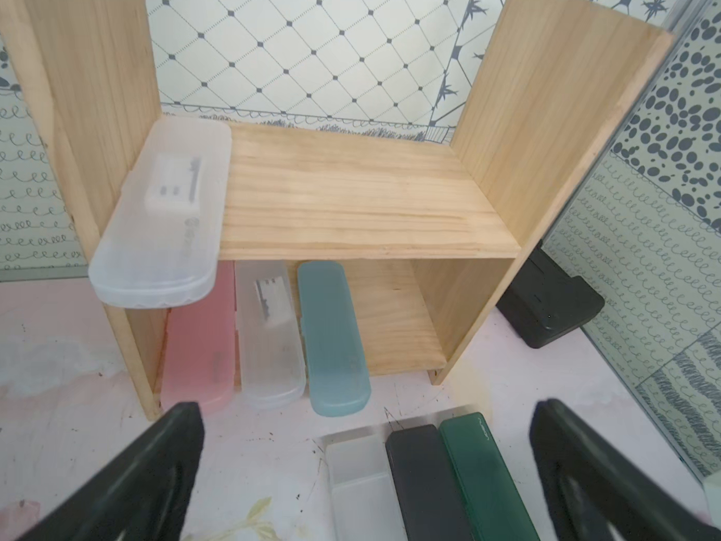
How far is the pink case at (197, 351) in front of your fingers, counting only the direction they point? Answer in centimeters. About 24.3 cm.
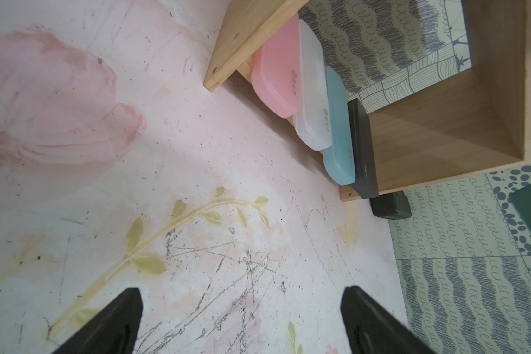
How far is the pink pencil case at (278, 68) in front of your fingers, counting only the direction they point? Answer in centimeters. About 21.7 cm.
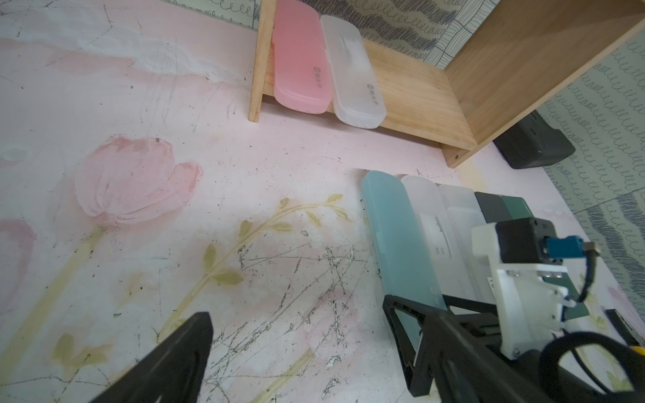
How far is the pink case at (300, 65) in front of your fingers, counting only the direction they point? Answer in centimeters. About 27.2 cm.
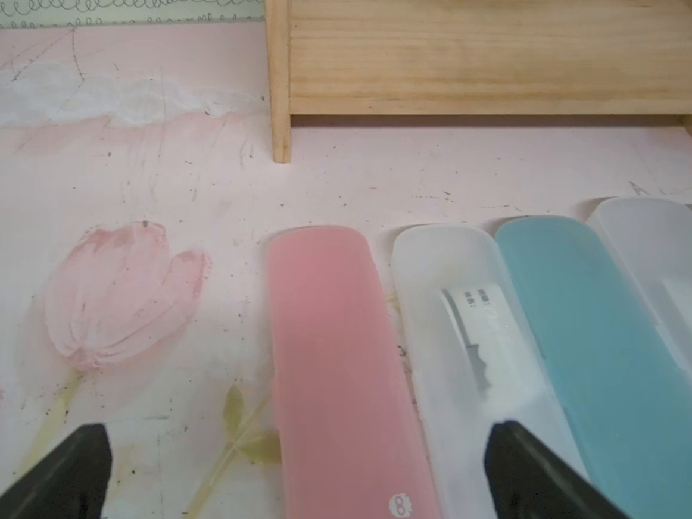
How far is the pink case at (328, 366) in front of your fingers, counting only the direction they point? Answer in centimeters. About 11.9 cm.
